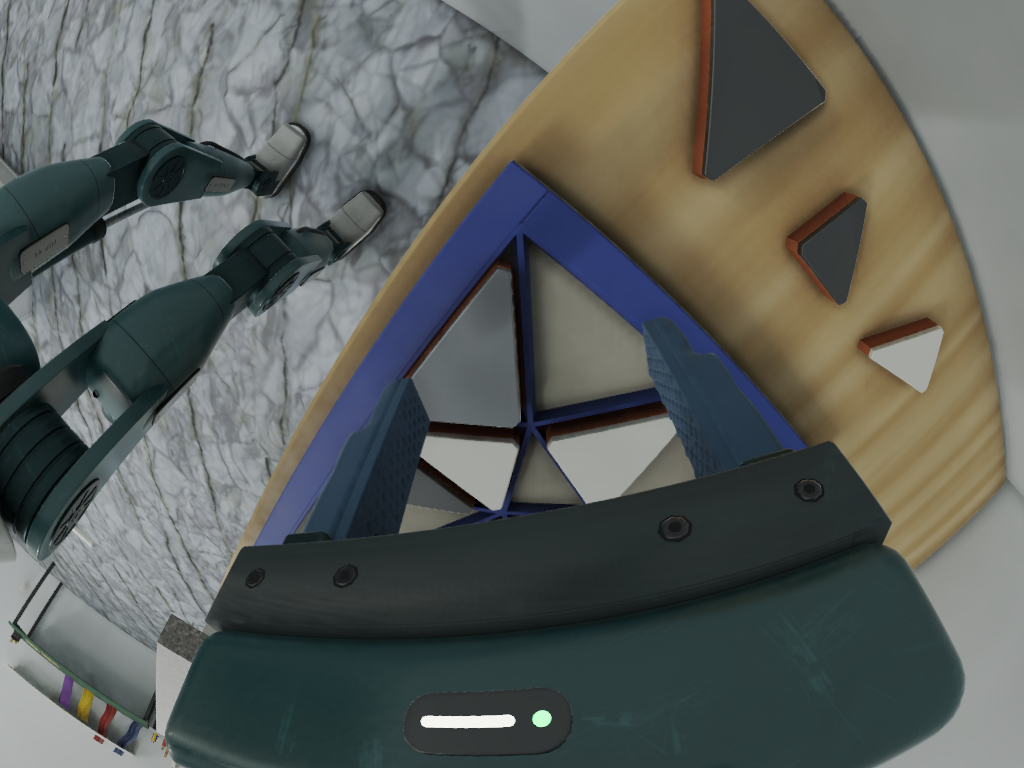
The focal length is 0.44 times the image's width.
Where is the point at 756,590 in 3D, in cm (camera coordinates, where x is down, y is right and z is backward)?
(2.4, 2.9, -4.4)

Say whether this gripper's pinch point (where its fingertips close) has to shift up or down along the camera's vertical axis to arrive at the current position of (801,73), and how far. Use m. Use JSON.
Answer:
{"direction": "up", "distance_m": 0.124}

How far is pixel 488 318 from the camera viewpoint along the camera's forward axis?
17.3cm

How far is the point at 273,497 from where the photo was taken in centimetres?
27.2

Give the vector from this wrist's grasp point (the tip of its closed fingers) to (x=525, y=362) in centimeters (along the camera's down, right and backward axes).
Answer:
(-0.6, 0.0, -4.0)

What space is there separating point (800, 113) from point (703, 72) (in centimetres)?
4.4

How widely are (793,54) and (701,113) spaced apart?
0.170ft

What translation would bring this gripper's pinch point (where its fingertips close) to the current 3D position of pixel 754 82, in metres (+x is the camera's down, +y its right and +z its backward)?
(-0.116, 0.090, 0.021)

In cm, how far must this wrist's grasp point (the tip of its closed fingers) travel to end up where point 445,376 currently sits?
4.8

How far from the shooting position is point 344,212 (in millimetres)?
909

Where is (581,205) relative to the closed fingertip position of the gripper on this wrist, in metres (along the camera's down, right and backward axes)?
(-0.071, 0.023, -0.024)

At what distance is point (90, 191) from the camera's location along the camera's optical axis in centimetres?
33.2

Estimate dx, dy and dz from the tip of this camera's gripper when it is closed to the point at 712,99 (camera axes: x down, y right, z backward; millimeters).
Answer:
(-106, 71, 15)

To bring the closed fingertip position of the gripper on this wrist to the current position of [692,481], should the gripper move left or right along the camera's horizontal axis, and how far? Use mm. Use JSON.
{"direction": "right", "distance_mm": 21}

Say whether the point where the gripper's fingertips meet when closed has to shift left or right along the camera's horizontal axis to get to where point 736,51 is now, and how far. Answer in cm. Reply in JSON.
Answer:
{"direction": "right", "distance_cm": 8.1}

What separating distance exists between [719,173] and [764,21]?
0.236 ft

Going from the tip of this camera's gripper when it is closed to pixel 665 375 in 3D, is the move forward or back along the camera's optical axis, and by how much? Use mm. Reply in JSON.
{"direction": "back", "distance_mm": 35}

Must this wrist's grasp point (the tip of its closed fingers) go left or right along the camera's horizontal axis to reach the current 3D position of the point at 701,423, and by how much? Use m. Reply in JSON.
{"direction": "right", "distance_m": 0.035}

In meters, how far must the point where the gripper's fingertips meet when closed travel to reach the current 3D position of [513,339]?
0.029

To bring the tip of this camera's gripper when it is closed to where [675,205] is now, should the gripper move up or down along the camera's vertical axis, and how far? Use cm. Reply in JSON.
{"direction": "up", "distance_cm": 7.3}
